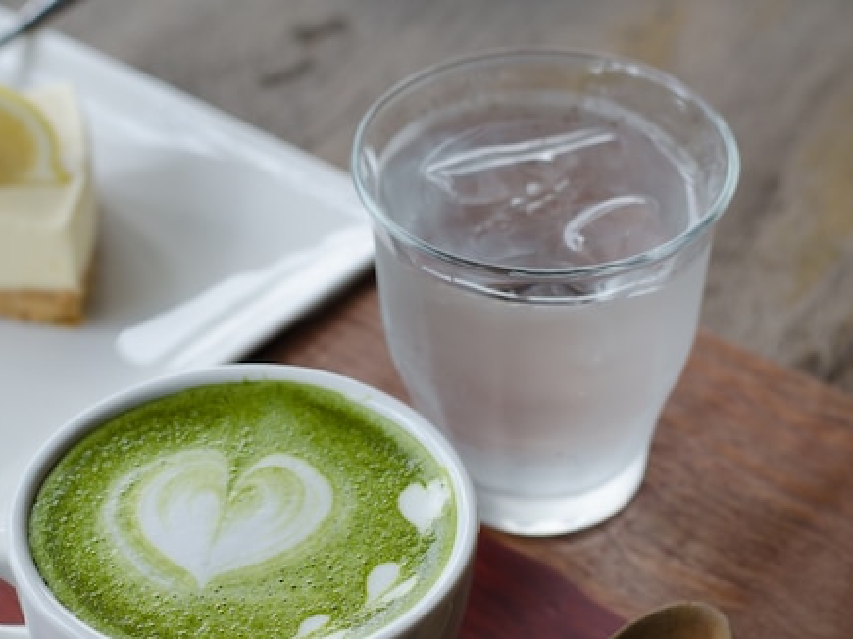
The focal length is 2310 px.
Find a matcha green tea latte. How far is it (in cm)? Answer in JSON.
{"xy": [242, 522], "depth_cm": 45.8}
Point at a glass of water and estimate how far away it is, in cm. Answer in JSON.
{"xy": [542, 267], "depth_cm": 51.3}
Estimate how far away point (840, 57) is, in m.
0.74
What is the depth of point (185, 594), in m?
0.44
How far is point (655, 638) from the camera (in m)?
0.48
